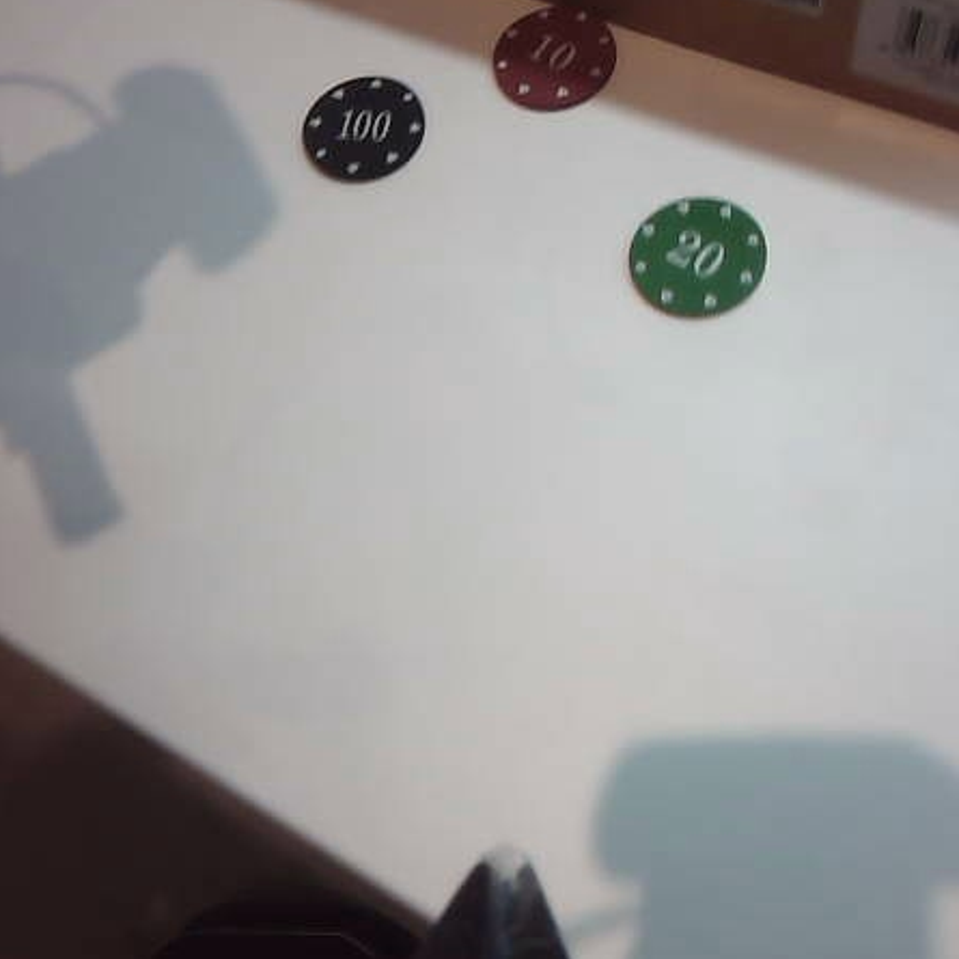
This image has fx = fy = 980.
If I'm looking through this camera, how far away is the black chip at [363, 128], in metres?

0.303m

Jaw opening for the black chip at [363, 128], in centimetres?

3.8cm

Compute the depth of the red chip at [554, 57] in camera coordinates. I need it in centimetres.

30.4cm

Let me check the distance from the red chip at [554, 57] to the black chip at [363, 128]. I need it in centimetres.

6.3cm

